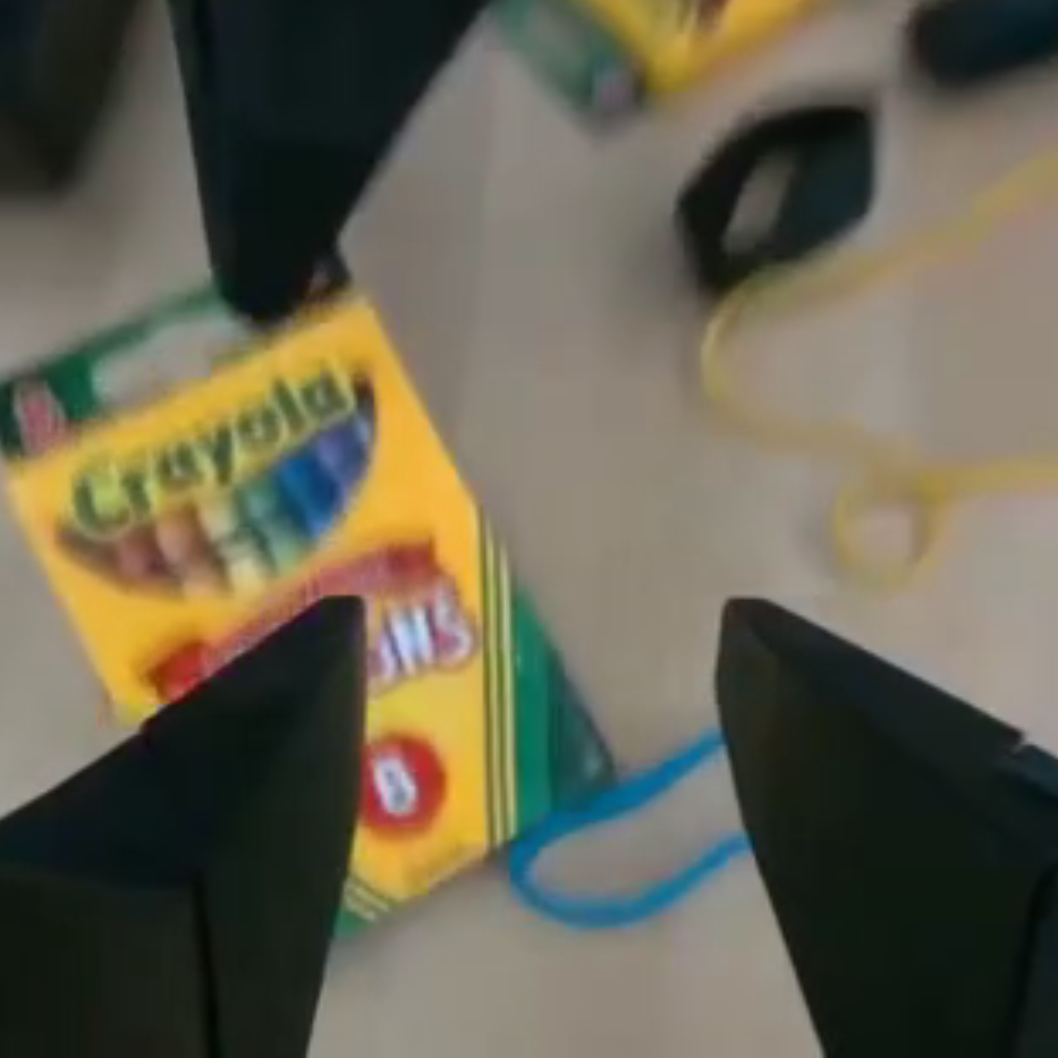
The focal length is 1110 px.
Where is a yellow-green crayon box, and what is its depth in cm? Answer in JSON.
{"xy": [236, 484], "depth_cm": 18.9}
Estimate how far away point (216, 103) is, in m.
0.176
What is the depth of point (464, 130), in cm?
27.9
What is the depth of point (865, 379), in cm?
23.0
